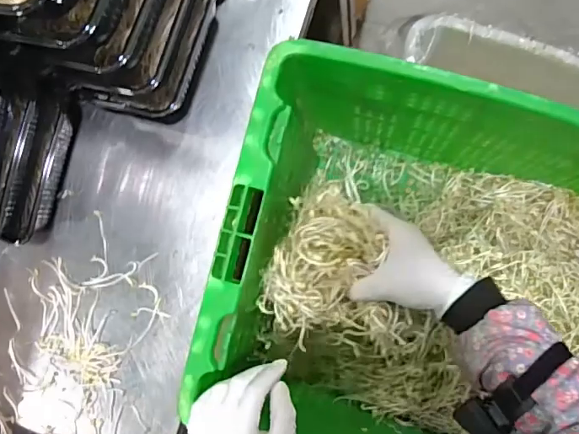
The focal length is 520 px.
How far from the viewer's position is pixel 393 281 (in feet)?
1.602

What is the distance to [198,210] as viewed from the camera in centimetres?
57.5

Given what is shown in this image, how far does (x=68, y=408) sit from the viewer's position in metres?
0.573

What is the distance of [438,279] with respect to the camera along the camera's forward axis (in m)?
0.474

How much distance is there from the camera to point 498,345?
0.414m

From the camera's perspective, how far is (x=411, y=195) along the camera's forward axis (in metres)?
0.752

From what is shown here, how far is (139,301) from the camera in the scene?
0.570m

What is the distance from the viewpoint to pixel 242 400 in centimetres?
44.0

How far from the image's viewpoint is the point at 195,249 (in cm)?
57.5
